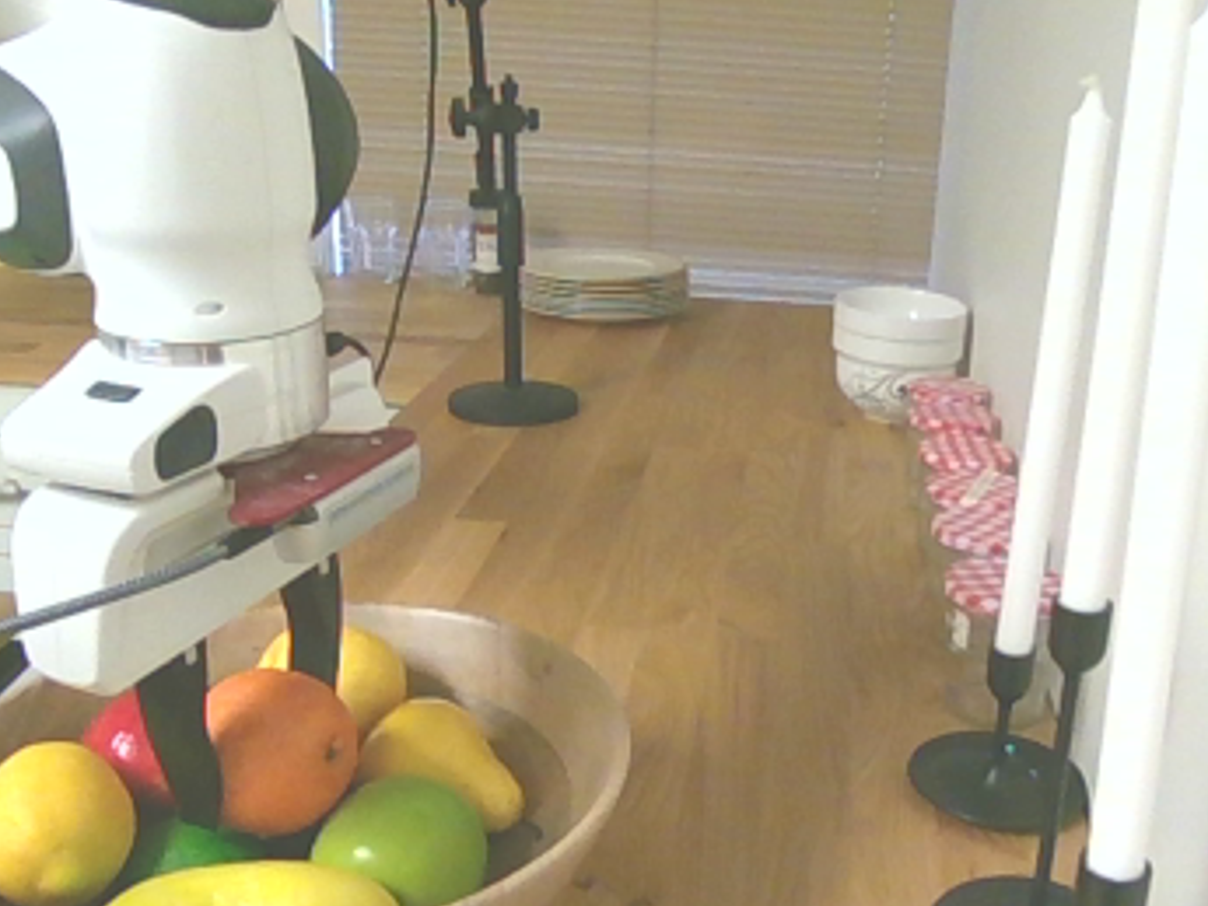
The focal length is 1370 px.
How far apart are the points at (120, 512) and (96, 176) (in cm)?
12.3
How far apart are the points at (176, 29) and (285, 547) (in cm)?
22.0
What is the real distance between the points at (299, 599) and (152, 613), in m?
0.110
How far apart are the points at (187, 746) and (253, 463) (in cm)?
12.3
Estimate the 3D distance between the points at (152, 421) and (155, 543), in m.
0.057
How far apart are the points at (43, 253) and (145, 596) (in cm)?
14.0
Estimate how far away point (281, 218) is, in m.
0.520
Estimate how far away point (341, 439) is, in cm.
62.4
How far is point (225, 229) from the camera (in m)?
0.506
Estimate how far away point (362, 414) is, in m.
0.632
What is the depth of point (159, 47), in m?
0.481
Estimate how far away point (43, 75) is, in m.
0.516
